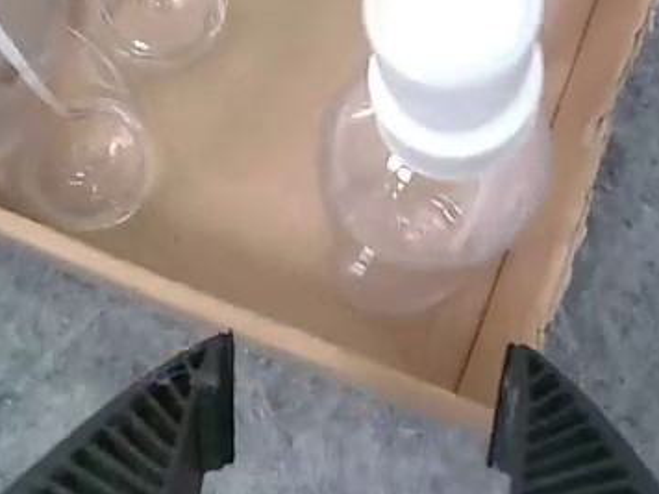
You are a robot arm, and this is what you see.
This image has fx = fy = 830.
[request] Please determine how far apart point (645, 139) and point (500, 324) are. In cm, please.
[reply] They're about 8.2 cm apart.
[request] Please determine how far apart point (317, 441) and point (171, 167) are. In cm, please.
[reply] They're about 9.1 cm apart.
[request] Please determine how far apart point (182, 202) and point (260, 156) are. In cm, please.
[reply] They're about 2.7 cm apart.
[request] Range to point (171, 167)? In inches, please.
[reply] The camera is 9.7 in from point (171, 167).
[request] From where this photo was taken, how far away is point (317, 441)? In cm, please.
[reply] It's roughly 21.9 cm from the lens.
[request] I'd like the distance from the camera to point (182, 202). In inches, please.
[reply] I'd say 9.6 in.
